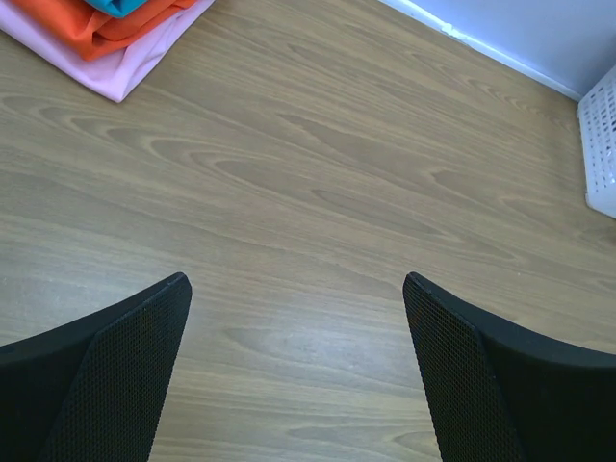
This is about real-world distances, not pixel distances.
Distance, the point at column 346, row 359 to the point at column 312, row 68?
around 30.9 cm

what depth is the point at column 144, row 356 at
around 11.0 cm

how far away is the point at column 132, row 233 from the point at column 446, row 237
around 31.5 cm

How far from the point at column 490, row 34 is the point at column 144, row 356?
around 63.6 cm

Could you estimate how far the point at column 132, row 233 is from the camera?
around 30.0 cm

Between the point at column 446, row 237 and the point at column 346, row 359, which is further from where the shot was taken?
the point at column 446, row 237

